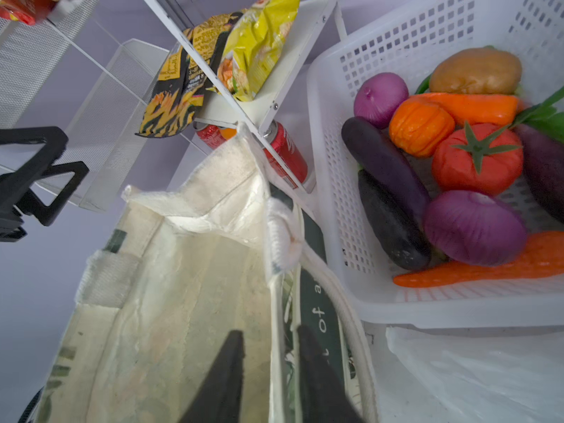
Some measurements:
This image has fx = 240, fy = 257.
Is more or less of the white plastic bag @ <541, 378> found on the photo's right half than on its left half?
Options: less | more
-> more
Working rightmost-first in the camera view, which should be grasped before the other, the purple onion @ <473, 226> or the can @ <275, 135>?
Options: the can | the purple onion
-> the purple onion
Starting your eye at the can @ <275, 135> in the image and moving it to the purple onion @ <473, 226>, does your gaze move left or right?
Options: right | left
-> right
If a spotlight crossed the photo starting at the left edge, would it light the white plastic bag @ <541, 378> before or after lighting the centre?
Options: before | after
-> after
